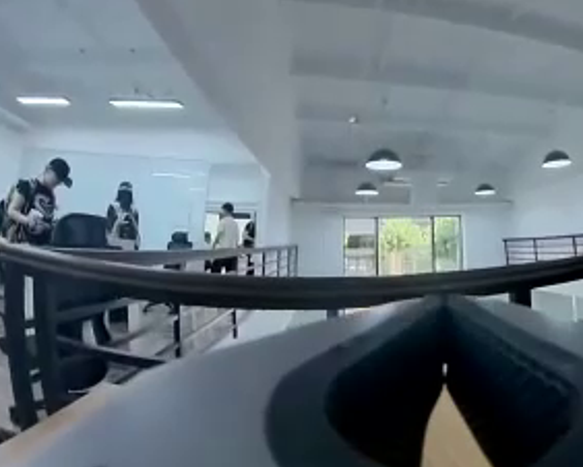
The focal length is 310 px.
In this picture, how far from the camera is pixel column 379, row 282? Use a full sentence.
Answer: The z-distance from the camera to pixel column 379, row 282 is 807 mm.
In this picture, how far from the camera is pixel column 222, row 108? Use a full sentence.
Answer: The z-distance from the camera to pixel column 222, row 108 is 2594 mm.
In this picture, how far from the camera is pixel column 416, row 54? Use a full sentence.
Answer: The z-distance from the camera to pixel column 416, row 54 is 3489 mm.
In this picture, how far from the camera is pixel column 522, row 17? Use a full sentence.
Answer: The z-distance from the camera to pixel column 522, row 17 is 2281 mm.
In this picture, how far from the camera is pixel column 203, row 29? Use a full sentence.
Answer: The z-distance from the camera to pixel column 203, row 29 is 1776 mm.
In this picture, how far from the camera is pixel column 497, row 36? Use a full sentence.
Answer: The z-distance from the camera to pixel column 497, row 36 is 2680 mm.
